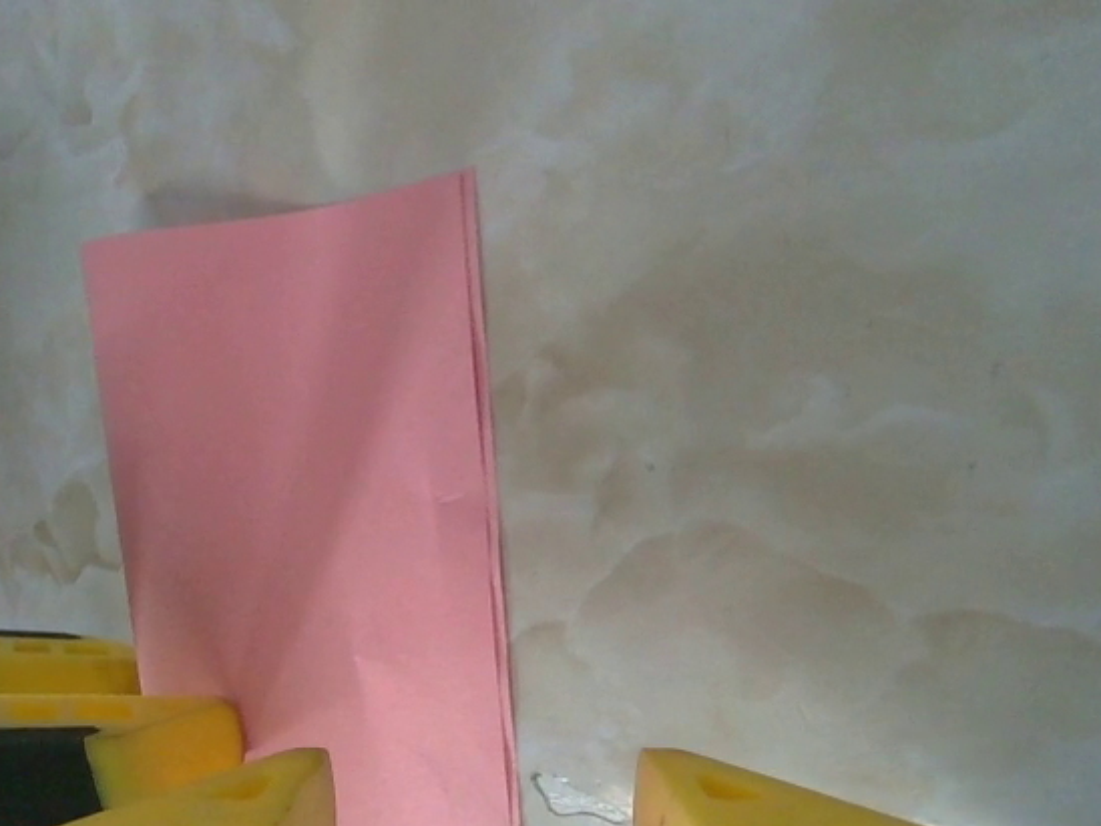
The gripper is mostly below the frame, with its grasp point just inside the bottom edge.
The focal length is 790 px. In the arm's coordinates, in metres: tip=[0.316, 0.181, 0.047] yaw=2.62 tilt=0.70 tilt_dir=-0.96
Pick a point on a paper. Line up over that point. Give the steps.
Paper: pixel (290, 360)
Where the gripper would land: (630, 685)
Offset right in the picture ≈ -0.075 m
Offset up in the picture ≈ 0.049 m
Picture right, in the arm's axes = (cos(yaw), sin(yaw)) = (cos(2.62), sin(2.62)) = (-0.867, 0.498)
Picture up, in the arm's axes = (-sin(yaw), cos(yaw)) = (-0.498, -0.867)
Move = offset right × picture right + offset up × picture up = -0.075 × (-0.867, 0.498) + 0.049 × (-0.498, -0.867) = (0.041, -0.080) m
Target = tip + move = (0.316, 0.181) + (0.041, -0.080) = (0.357, 0.101) m
Distance to move = √(0.041² + (-0.080)²) = 0.090 m
Lined up before the move (within 0.02 m)? 0.090 ≥ 0.02, so no
